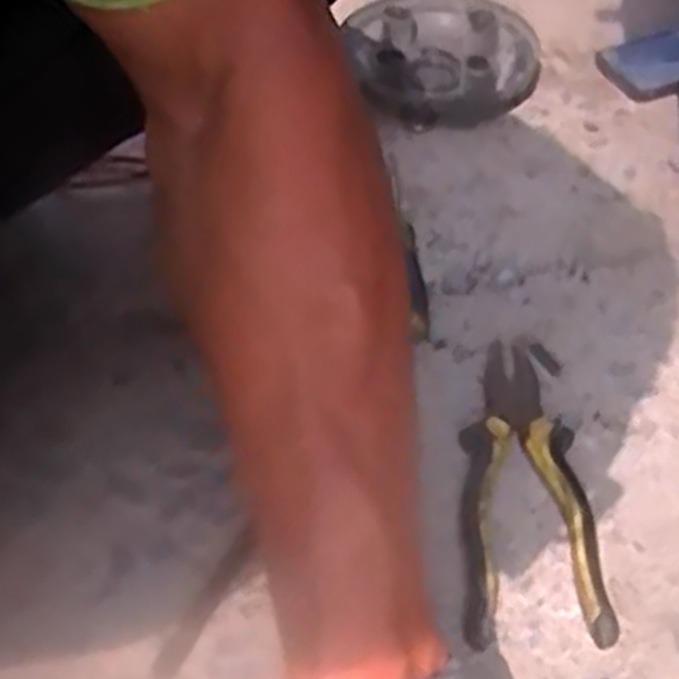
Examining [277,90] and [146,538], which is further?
[146,538]

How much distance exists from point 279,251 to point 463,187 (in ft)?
1.456

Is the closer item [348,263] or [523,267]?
[348,263]

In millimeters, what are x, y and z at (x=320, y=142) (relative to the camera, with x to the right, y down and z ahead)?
(-6, -67, 354)

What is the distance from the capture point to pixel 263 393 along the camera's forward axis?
346 millimetres

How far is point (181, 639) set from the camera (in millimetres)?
542

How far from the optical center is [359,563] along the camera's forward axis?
0.335 metres

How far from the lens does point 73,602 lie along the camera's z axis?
561 millimetres

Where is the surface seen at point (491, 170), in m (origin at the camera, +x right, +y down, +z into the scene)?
(0.116, -0.129, 0.780)

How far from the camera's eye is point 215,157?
0.359 meters

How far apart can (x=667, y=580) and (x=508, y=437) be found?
0.369ft

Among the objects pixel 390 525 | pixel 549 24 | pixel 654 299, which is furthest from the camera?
pixel 549 24

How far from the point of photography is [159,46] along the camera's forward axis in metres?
0.355

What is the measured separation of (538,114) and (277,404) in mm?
562

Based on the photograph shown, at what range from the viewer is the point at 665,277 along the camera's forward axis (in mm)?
694

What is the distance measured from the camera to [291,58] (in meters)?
0.352

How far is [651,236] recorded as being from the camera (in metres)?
0.726

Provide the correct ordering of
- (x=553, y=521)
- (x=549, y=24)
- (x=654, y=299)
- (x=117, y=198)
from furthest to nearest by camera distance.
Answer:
1. (x=549, y=24)
2. (x=117, y=198)
3. (x=654, y=299)
4. (x=553, y=521)

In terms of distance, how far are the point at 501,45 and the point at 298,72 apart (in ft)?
1.826

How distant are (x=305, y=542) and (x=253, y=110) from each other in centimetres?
14.5

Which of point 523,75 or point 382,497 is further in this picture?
point 523,75

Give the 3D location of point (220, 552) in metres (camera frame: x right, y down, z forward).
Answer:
(-0.065, 0.117, 0.577)

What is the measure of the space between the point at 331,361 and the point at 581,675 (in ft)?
0.812
